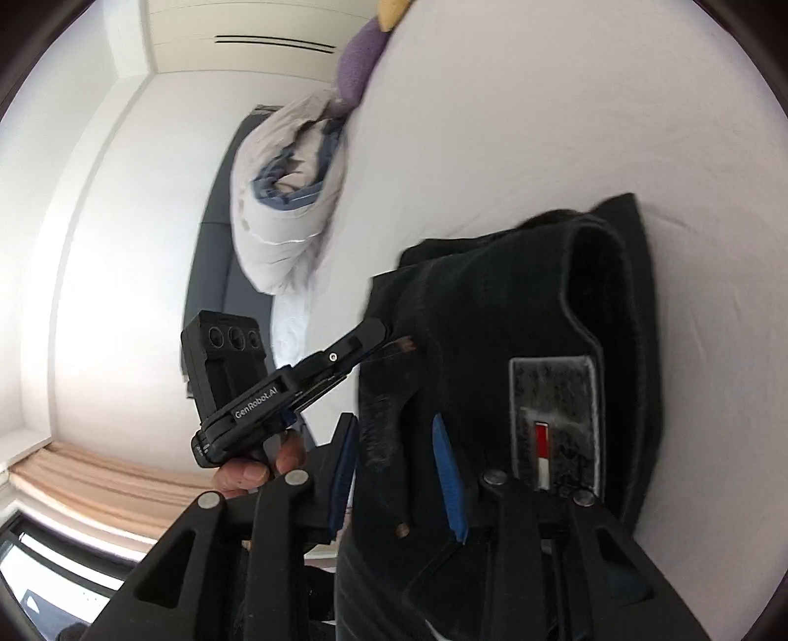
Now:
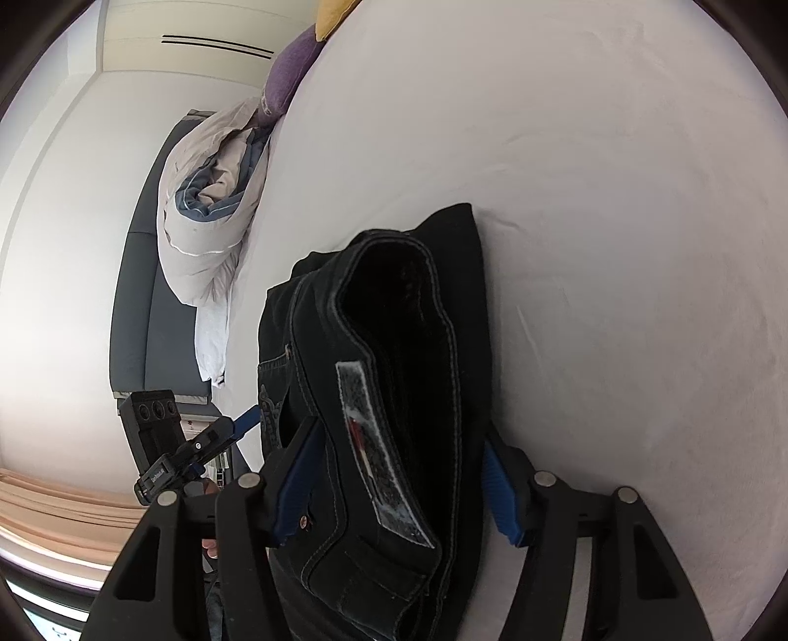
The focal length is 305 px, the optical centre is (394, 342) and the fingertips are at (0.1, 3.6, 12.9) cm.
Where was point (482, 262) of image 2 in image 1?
[649, 260]
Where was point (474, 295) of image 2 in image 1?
[649, 297]
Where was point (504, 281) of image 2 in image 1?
[670, 283]
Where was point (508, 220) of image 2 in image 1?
[671, 215]
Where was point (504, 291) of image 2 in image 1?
[671, 293]
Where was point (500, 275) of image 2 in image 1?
[666, 275]
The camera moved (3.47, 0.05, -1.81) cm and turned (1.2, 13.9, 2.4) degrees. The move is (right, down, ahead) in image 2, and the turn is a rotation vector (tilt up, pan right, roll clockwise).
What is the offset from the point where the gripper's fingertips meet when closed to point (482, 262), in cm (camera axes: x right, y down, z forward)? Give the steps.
In image 1: (649, 260)
Lens distortion: too large to triangulate
Depth by eye ≈ 11.2 cm
Right of the camera ≈ 3.4 cm
Down from the camera ≈ -3.1 cm
From the fingertips = (right, down, depth) − fingertips = (3.4, -3.1, 11.2) − (0.1, 3.6, 12.9) = (3.3, -6.7, -1.7) cm
Between the fingers? no
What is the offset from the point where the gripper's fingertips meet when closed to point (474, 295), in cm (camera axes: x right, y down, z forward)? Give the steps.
In image 1: (649, 297)
Lens distortion: too large to triangulate
Depth by eye ≈ 11.1 cm
Right of the camera = (x − centre x) × depth ÷ focal length = (474 − 394) × 11.1 ÷ 305 = 2.9 cm
Down from the camera = (y − centre y) × depth ÷ focal length = (295 − 342) × 11.1 ÷ 305 = -1.7 cm
From the fingertips = (right, down, depth) − fingertips = (2.9, -1.7, 11.1) − (0.1, 3.6, 12.9) = (2.8, -5.3, -1.8) cm
Between the fingers? no
